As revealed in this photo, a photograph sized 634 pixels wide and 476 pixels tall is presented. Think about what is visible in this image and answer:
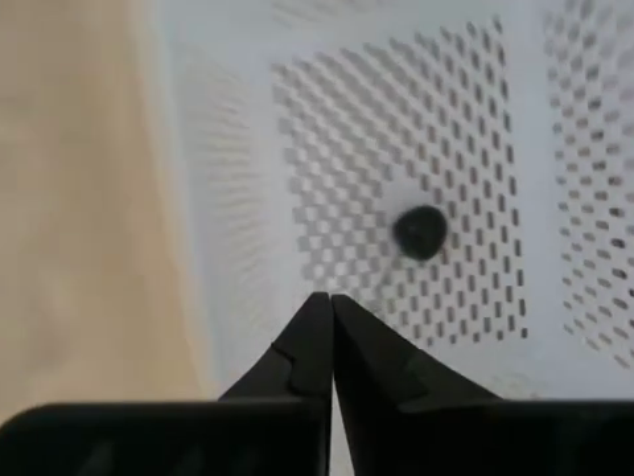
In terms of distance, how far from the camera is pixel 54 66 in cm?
20.9

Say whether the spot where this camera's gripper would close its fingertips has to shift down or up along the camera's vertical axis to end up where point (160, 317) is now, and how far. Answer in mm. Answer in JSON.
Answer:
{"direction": "down", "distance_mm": 22}

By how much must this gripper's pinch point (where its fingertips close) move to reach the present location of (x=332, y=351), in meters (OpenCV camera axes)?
(-0.002, 0.000, -0.033)

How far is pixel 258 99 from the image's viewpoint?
19.7 cm

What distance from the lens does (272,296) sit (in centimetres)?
21.2

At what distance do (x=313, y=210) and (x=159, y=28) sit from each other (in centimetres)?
11.4

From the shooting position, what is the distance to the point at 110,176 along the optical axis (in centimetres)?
21.4

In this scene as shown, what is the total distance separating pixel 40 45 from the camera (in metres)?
0.208

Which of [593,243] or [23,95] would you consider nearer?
[593,243]

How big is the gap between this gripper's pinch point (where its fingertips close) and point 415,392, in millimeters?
49

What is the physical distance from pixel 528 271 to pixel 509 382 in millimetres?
55

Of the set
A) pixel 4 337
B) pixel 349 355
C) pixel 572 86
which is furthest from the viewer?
pixel 4 337

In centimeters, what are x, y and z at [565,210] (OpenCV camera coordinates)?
(10.7, -1.2, 18.9)

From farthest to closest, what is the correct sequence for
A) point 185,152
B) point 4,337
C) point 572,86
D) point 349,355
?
1. point 4,337
2. point 185,152
3. point 572,86
4. point 349,355

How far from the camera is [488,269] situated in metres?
0.196

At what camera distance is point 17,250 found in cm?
22.7

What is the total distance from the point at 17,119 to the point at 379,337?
0.230 metres

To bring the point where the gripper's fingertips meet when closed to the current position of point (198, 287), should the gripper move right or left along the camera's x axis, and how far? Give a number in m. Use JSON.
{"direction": "left", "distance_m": 0.066}

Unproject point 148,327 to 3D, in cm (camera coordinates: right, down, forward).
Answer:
(-9.1, 4.8, 22.4)

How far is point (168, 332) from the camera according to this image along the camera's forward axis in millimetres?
223

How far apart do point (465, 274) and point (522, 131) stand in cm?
6.6

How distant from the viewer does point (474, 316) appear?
200 millimetres

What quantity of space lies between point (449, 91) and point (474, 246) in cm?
6.9

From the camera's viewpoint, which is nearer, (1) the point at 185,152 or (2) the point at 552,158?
(2) the point at 552,158

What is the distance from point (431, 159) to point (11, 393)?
0.882ft

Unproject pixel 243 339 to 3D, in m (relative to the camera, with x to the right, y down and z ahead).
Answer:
(-0.038, 0.052, 0.219)

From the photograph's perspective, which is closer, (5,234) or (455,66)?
(455,66)
